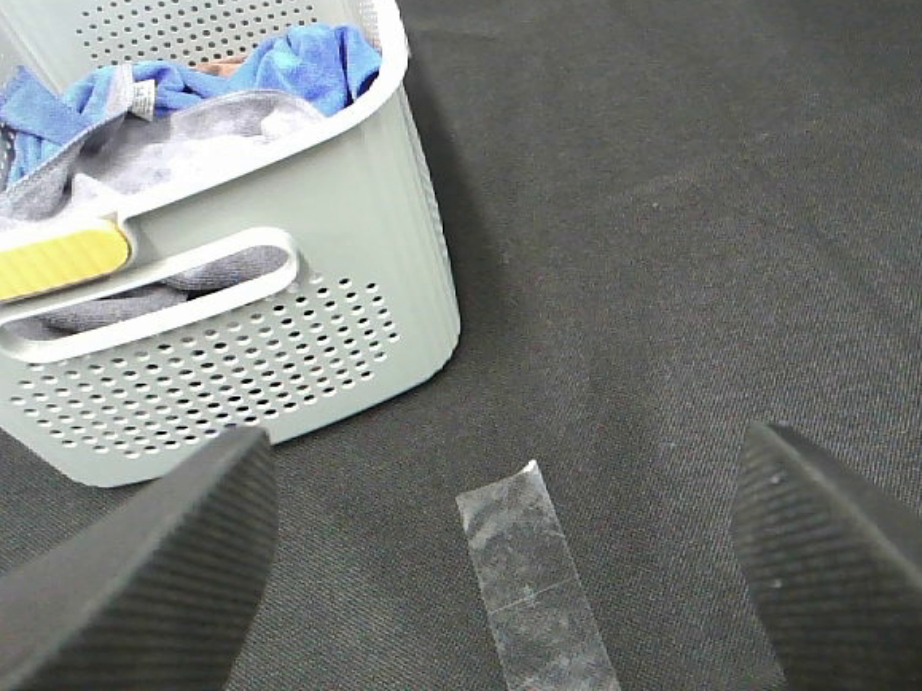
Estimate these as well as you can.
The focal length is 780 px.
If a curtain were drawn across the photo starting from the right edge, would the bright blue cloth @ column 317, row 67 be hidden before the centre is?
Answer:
no
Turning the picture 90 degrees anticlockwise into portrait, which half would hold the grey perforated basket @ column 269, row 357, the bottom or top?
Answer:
bottom
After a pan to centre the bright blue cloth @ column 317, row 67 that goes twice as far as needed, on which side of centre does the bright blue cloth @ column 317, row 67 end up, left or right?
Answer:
right
